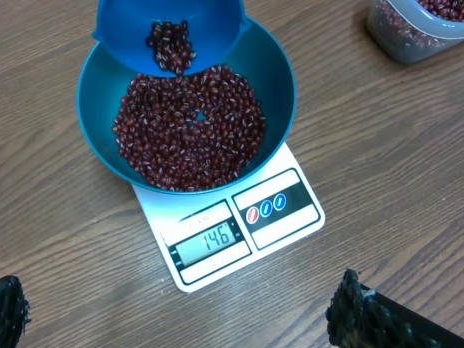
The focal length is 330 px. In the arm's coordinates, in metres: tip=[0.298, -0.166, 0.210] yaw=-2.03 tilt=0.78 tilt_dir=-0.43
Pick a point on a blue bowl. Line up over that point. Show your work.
Blue bowl: pixel (257, 59)
Where the gripper would land: (188, 292)
Offset right in the image: about 0.059 m
Offset up in the image: about 0.192 m
Image right, in the arm's axes = (cos(yaw), sin(yaw)) = (cos(-2.03), sin(-2.03)) = (-0.443, -0.896)
Image up, in the arm's axes = (-sin(yaw), cos(yaw)) = (0.896, -0.443)
Move = offset right * image right + offset up * image up = 0.059 * (-0.443, -0.896) + 0.192 * (0.896, -0.443) = (0.146, -0.138) m
New position = tip + move = (0.298, -0.166) + (0.146, -0.138) = (0.444, -0.304) m
Distance to move = sqrt(0.146^2 + (-0.138)^2) = 0.201 m
Lined up already (within 0.02 m)? 0.201 >= 0.02, so no
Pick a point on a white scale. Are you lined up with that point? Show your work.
White scale: pixel (219, 229)
Where the gripper would land: (188, 292)
Offset right in the image: about 0.028 m
Offset up in the image: about 0.055 m
Image right, in the arm's axes = (cos(yaw), sin(yaw)) = (cos(-2.03), sin(-2.03)) = (-0.443, -0.896)
Image up, in the arm's axes = (-sin(yaw), cos(yaw)) = (0.896, -0.443)
Move = offset right * image right + offset up * image up = 0.028 * (-0.443, -0.896) + 0.055 * (0.896, -0.443) = (0.037, -0.049) m
New position = tip + move = (0.298, -0.166) + (0.037, -0.049) = (0.335, -0.215) m
Distance to move = sqrt(0.037^2 + (-0.049)^2) = 0.061 m
Lined up (within 0.02 m)? 0.061 >= 0.02, so no
